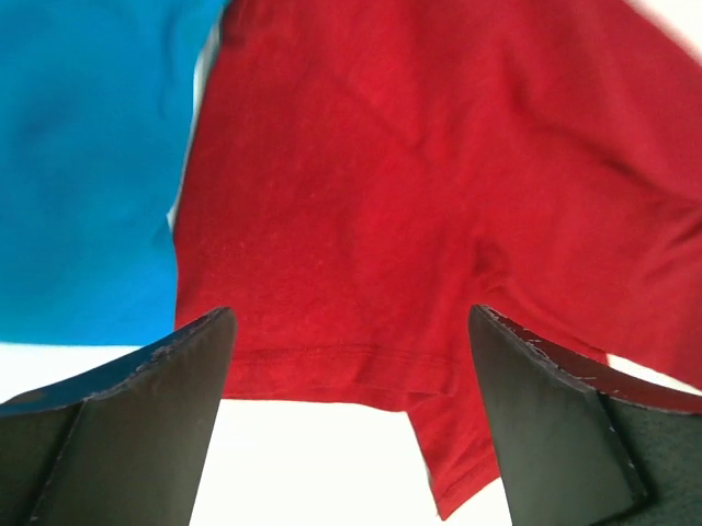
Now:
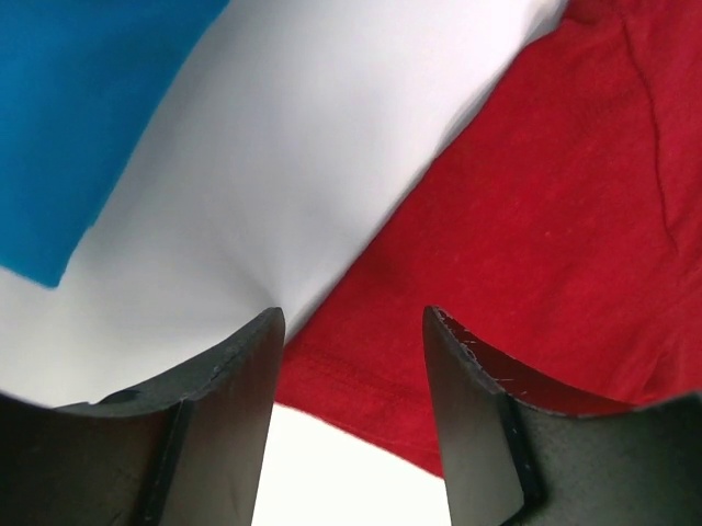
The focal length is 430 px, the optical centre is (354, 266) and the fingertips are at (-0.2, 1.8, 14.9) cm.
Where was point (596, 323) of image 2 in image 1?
[398, 241]
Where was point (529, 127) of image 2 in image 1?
[246, 129]
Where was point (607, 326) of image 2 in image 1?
[409, 239]
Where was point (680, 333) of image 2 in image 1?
[486, 219]
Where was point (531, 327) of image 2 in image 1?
[342, 266]
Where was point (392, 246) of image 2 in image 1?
[185, 257]
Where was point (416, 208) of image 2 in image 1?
[188, 224]
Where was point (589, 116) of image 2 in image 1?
[289, 101]
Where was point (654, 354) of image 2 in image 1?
[466, 245]
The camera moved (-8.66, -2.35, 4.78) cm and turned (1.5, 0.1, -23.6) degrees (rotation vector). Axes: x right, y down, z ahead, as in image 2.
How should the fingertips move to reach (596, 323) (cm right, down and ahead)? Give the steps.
In image 1: (398, 241)
Lens distortion: small
With the camera's turn undone = (398, 241) rotated by (-1.5, -0.1, 23.6) degrees = (401, 271)
Shift in x = 401 - 596 = -195 px
Pixels from centre = 401 - 354 = 47 px
Depth = (focal length × move right - pixels from centre × move ahead) / shift = (430 × (-8.66) - 47 × 4.78) / (-195) = (-3723.8 - 224.66) / (-195) = -3948.46 / (-195) = 20.2 cm
Right of the camera = (x - centre x) × depth / focal length = (596 - 354) × 20.2 / 430 = 11.4 cm
Down from the camera = (y - centre y) × depth / focal length = (323 - 266) × 20.2 / 430 = 2.7 cm
From the fingertips = (right, down, depth) - fingertips = (11.4, 2.7, 20.2) - (-0.2, 1.8, 14.9) = (11.6, 0.9, 5.3) cm
Would closing now pinch that exact spot? no
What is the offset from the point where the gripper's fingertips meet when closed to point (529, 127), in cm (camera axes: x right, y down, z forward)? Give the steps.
In image 1: (246, 129)
Lens distortion: small
With the camera's turn undone = (246, 129) rotated by (-1.5, -0.1, 23.6) degrees = (307, 109)
Shift in x = 307 - 529 = -222 px
Pixels from centre = 307 - 354 = -47 px
Depth = (focal length × move right - pixels from centre × move ahead) / shift = (430 × (-8.66) - (-47) × 4.78) / (-222) = (-3723.8 - (-224.66)) / (-222) = -3499.14 / (-222) = 15.8 cm
Right of the camera = (x - centre x) × depth / focal length = (529 - 354) × 15.8 / 430 = 6.4 cm
Down from the camera = (y - centre y) × depth / focal length = (127 - 266) × 15.8 / 430 = -5.1 cm
From the fingertips = (right, down, depth) - fingertips = (6.4, -5.1, 15.8) - (-0.2, 1.8, 14.9) = (6.6, -6.9, 0.9) cm
Would closing now pinch that exact spot? no
